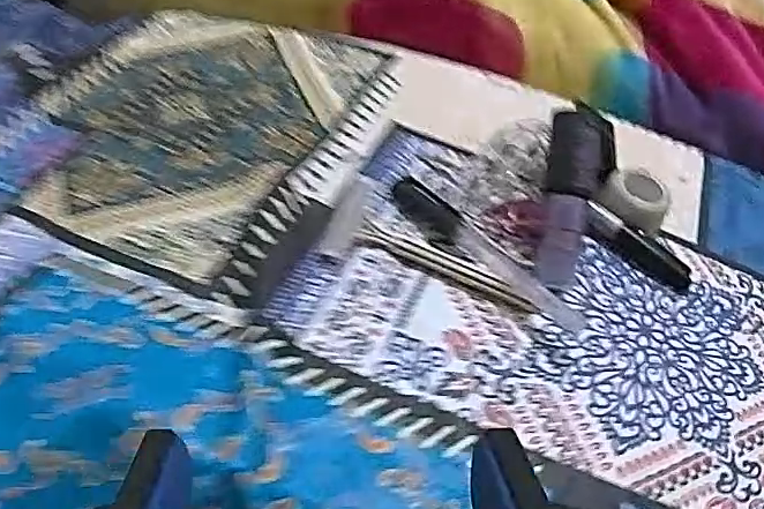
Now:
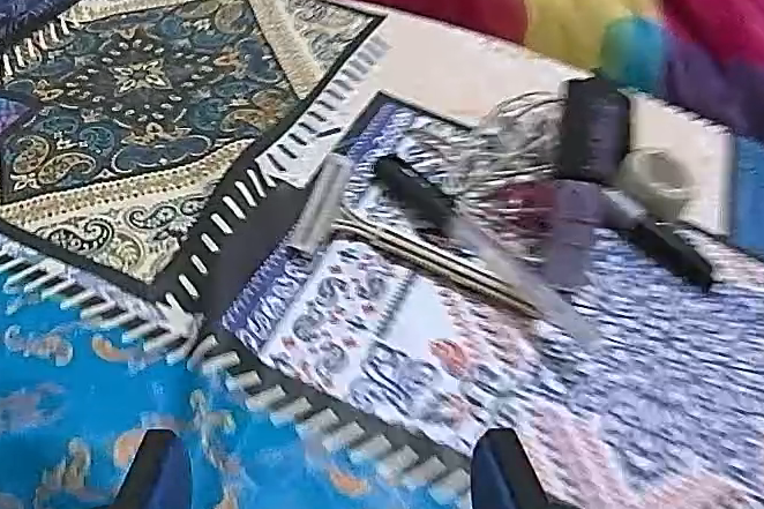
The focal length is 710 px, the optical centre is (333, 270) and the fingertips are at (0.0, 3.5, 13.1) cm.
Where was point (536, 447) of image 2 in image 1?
[532, 418]
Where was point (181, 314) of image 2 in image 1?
[230, 308]
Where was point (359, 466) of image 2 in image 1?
[384, 431]
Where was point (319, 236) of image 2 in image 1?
[344, 244]
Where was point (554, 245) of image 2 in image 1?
[546, 250]
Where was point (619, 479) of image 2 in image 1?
[604, 445]
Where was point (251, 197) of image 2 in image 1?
[285, 212]
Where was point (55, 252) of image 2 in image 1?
[116, 257]
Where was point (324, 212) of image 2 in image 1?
[348, 224]
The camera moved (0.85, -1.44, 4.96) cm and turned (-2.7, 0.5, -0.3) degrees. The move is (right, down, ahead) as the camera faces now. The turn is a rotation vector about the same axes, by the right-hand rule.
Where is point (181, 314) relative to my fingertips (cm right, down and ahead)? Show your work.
Match in image 1: (230, 308)
Lens distortion: small
Without the rotation = (230, 308) rotated by (2.7, -0.5, 0.3) degrees = (224, 274)
Shift in x = 224 - 181 = 43 px
Pixels from centre = 224 - 333 = -109 px
Depth = (focal length × move right - pixels from centre × move ahead) / shift = (710 × 0.85 - (-109) × 4.96) / 43 = (603.5 - (-540.64)) / 43 = 1144.14 / 43 = 26.6 cm
Right of the camera = (x - centre x) × depth / focal length = (181 - 333) × 26.6 / 710 = -5.7 cm
Down from the camera = (y - centre y) × depth / focal length = (314 - 270) × 26.6 / 710 = 1.6 cm
Offset = (right, down, depth) - fingertips = (-5.7, 1.6, 26.6) - (0.0, 3.5, 13.1) = (-5.7, -1.9, 13.5) cm
Is that point where the fingertips would close? no
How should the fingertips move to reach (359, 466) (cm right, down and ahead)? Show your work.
Match in image 1: (384, 431)
Lens distortion: small
Without the rotation = (384, 431) rotated by (2.7, -0.5, 0.3) degrees = (377, 396)
Shift in y = 396 - 466 = -70 px
Pixels from centre = 396 - 270 = 126 px
Depth = (focal length × move down - pixels from centre × move ahead) / shift = (710 × (-1.44) - 126 × 4.96) / (-70) = (-1022.4 - 624.96) / (-70) = -1647.36 / (-70) = 23.5 cm
Right of the camera = (x - centre x) × depth / focal length = (359 - 333) × 23.5 / 710 = 0.9 cm
Down from the camera = (y - centre y) × depth / focal length = (466 - 270) × 23.5 / 710 = 6.5 cm
Offset = (right, down, depth) - fingertips = (0.9, 6.5, 23.5) - (0.0, 3.5, 13.1) = (0.9, 3.0, 10.4) cm
Is that point where the fingertips would close? no
